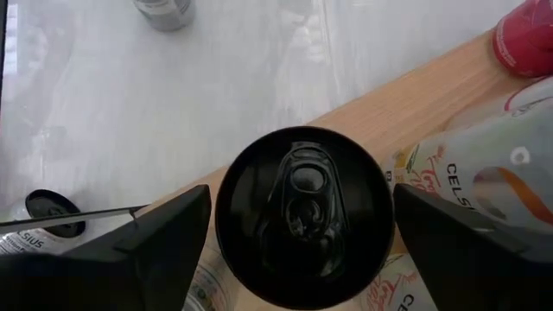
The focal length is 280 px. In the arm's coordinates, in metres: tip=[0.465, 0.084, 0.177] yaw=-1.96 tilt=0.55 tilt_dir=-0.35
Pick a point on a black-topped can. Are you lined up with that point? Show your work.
Black-topped can: at (301, 215)
Going straight down, the gripper lands at: (301, 202)
Gap right in the image ≈ -0.001 m
Gap up in the image ≈ -0.005 m
Image right, in the arm's axes = (cos(yaw), sin(yaw)) = (cos(-1.96), sin(-1.96)) = (-0.379, -0.925)
Image up, in the arm's axes = (-sin(yaw), cos(yaw)) = (0.925, -0.379)
Move = gap right · image right + gap up · image up = -0.001 · (-0.379, -0.925) + (-0.005) · (0.925, -0.379) = (-0.004, 0.003) m
New position = tip + move = (0.465, 0.084) + (-0.004, 0.003) = (0.461, 0.087) m
Distance to move = √((-0.004)² + 0.003²) = 0.005 m
Lined up (within 0.02 m)? 0.005 < 0.02, so yes
